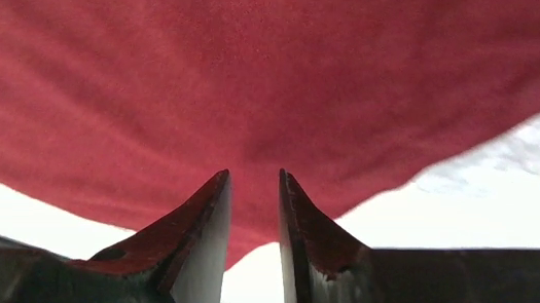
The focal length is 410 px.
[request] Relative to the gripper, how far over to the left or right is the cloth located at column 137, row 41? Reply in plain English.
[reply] 3.5 cm left, more or less.
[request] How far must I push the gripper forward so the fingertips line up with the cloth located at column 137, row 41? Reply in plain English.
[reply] 2.0 cm or so.
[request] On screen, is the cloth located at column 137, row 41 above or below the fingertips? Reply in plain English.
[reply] In the photo, the cloth located at column 137, row 41 is above the fingertips.
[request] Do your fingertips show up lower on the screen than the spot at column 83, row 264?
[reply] No.
